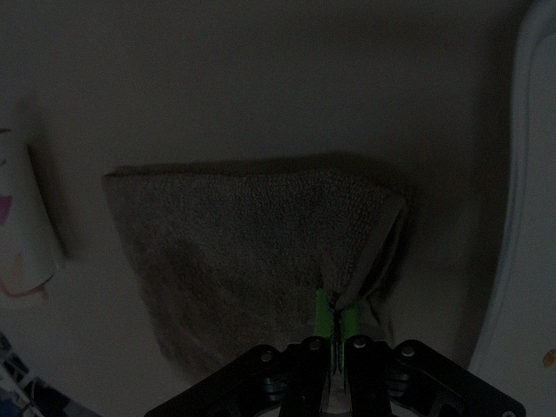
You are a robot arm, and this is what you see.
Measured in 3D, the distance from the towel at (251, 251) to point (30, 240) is 16.5 cm.
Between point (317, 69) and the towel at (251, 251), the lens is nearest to point (317, 69).
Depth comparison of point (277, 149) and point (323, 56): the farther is point (277, 149).
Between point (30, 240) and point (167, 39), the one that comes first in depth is point (167, 39).
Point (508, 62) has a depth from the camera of 8.7 cm.
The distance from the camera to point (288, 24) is 10.9 cm.
